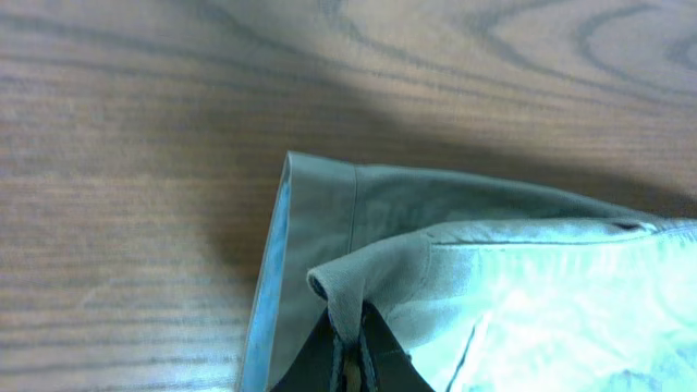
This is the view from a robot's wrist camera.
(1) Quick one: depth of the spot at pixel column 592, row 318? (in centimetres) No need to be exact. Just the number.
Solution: 24
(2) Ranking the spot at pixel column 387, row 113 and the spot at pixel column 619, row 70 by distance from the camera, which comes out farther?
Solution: spot at pixel column 619, row 70
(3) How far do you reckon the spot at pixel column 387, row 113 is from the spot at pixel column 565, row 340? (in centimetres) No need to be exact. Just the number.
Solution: 19
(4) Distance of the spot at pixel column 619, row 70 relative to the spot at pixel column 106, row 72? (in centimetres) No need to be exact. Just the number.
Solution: 36
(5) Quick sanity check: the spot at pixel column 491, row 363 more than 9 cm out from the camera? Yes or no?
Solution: yes
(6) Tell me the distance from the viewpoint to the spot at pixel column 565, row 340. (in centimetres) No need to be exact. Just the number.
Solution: 24
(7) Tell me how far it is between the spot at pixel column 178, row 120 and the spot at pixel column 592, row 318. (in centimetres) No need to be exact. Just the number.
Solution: 29
